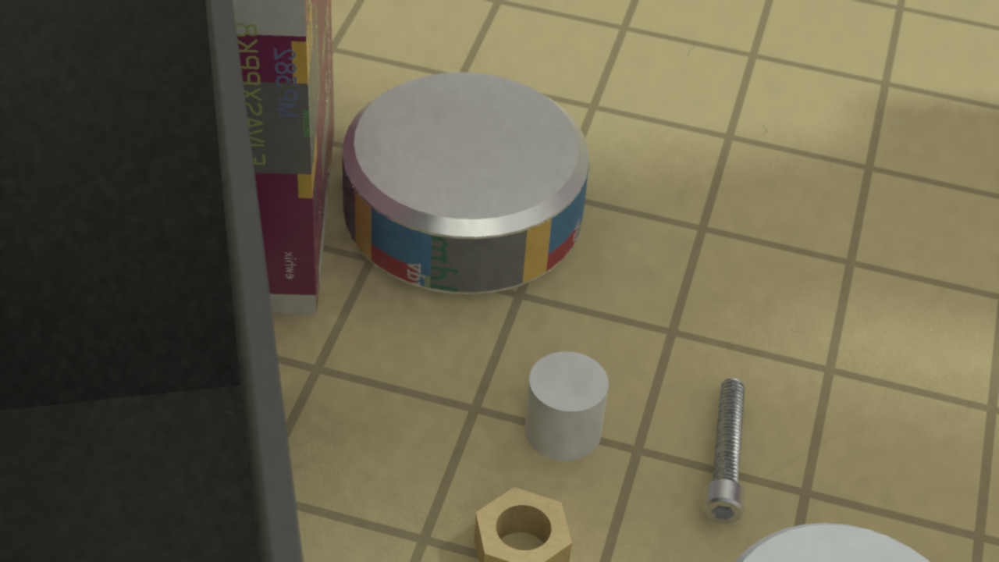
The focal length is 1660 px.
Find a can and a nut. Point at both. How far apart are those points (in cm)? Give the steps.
Can: pixel (464, 183), depth ~ 55.5 cm
Nut: pixel (524, 520), depth ~ 49.4 cm
Gap across the image ~ 10.6 cm
Depth gap = 55.5 - 49.4 = 6.1 cm
Distance = sqrt(gap across the image**2 + depth gap**2) = sqrt(10.6**2 + 6.1**2) = 12.2 cm
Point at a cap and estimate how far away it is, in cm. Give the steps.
Position in the image: (566, 406)
Opposite edges: (559, 460), (572, 352)
Size in pixels = sqrt((572 - 559)**2 + (460 - 352)**2) = 109 px
Physical size ~ 3.4 cm
Depth = focal length * physical size / size in pixels = 1660 * 3.4 / 109 = 51.8 cm
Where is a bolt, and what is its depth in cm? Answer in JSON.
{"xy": [727, 458], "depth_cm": 51.1}
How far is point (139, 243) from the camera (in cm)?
47.8
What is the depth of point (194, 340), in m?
0.511
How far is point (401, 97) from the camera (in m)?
0.585
